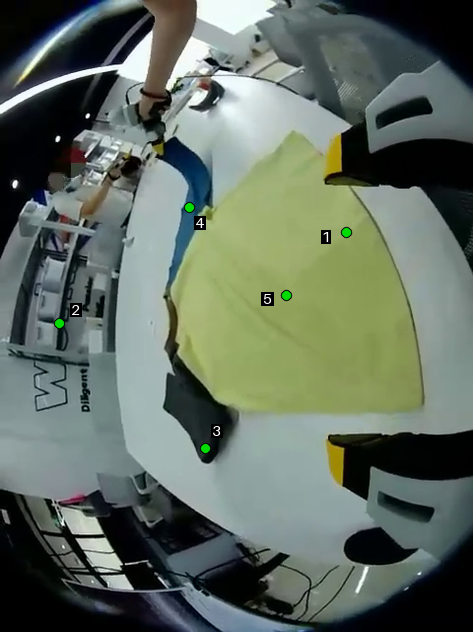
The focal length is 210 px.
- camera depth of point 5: 22.1 centimeters.
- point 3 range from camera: 25.9 centimeters.
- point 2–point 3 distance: 280.7 centimeters.
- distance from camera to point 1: 17.3 centimeters.
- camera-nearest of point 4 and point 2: Point 4.
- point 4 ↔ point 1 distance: 39.8 centimeters.
